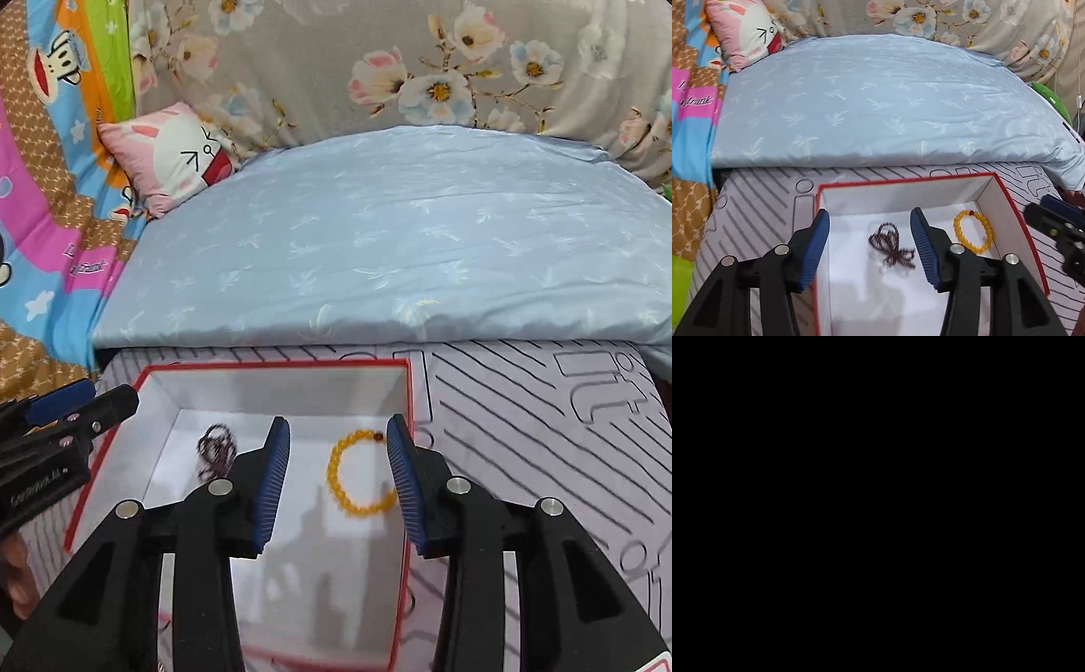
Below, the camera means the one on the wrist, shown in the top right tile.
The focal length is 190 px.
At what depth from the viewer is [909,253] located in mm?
214

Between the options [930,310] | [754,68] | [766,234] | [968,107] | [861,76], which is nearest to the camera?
[930,310]

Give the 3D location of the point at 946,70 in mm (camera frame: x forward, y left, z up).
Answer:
(615, -253, 353)

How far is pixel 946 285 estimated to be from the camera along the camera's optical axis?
6.4 centimetres

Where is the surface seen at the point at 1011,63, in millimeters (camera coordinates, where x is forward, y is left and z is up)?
(838, -812, 609)

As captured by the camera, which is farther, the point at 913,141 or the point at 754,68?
the point at 754,68

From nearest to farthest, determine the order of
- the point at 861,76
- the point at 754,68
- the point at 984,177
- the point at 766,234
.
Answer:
the point at 766,234
the point at 984,177
the point at 861,76
the point at 754,68

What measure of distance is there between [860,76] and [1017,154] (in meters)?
0.426

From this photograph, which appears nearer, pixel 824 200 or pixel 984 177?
pixel 824 200

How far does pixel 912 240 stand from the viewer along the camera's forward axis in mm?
228

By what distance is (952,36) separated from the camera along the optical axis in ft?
2.710

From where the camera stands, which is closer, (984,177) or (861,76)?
(984,177)

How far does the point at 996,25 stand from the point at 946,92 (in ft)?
2.560

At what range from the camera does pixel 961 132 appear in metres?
0.337

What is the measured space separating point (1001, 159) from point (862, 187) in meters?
0.289

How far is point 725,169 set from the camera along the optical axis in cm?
26.2

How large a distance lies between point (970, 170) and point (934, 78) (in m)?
0.339

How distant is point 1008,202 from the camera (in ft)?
0.674

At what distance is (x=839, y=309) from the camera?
163mm

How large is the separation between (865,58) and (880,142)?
1.514 ft

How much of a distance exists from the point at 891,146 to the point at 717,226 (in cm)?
29.3

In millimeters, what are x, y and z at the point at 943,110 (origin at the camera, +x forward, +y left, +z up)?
(389, -141, 121)

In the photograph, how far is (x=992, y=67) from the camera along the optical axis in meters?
0.824
